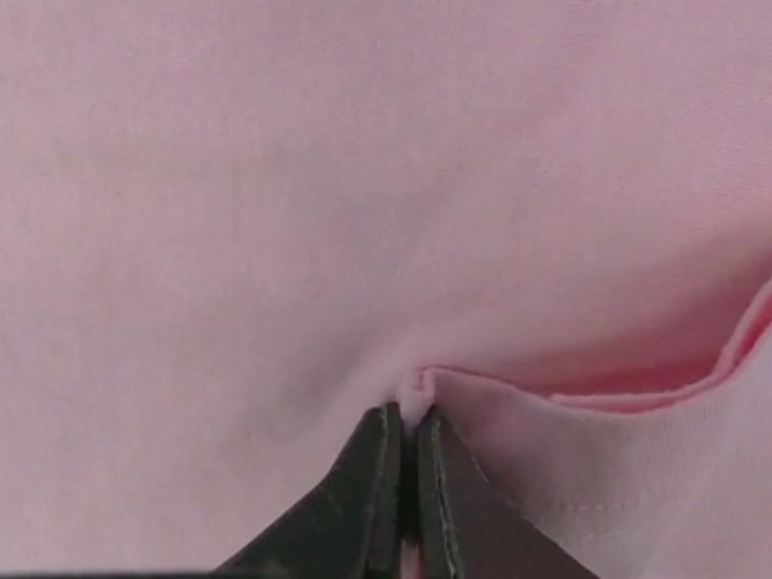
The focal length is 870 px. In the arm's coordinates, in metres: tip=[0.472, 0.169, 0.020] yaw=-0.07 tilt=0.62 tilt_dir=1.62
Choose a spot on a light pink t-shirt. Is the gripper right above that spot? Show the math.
Light pink t-shirt: at (357, 49)
Where the gripper would land: (412, 422)
Gap right in the image ≈ -0.008 m
Gap up in the image ≈ 0.063 m
Image right, in the arm's axes = (cos(yaw), sin(yaw)) = (cos(-0.07), sin(-0.07)) = (0.998, -0.070)
Image up, in the arm's axes = (-sin(yaw), cos(yaw)) = (0.070, 0.998)
Move = gap right × image right + gap up × image up = -0.008 × (0.998, -0.070) + 0.063 × (0.070, 0.998) = (-0.004, 0.063) m
New position = tip + move = (0.472, 0.169) + (-0.004, 0.063) = (0.468, 0.232) m
Distance to move = √((-0.004)² + 0.063²) = 0.063 m
Lined up (within 0.02 m)? 0.063 ≥ 0.02, so no
